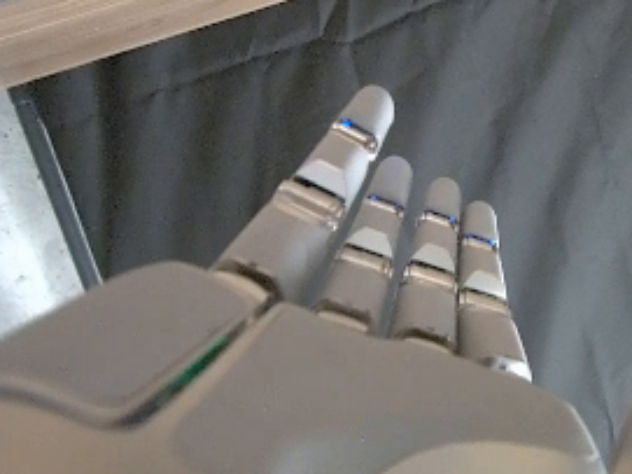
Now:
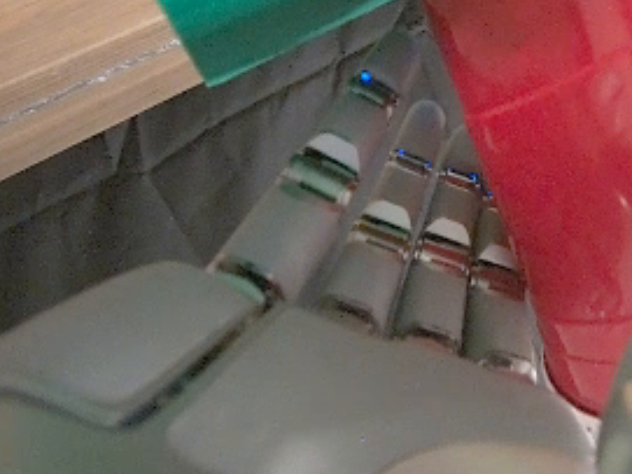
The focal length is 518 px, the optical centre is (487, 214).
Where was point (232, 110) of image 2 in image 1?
out of view
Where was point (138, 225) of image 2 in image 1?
[331, 96]
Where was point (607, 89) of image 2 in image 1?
out of view
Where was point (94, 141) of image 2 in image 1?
out of view
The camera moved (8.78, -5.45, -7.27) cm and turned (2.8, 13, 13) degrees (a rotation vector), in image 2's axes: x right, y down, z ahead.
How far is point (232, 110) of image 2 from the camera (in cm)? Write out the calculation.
In image 1: out of view, so can't triangulate
Depth ≈ 68.9 cm
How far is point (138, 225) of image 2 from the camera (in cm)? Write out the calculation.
In image 1: (331, 96)
Lens distortion: small, but non-square pixels can throw off triangulation
Depth ≈ 65.4 cm
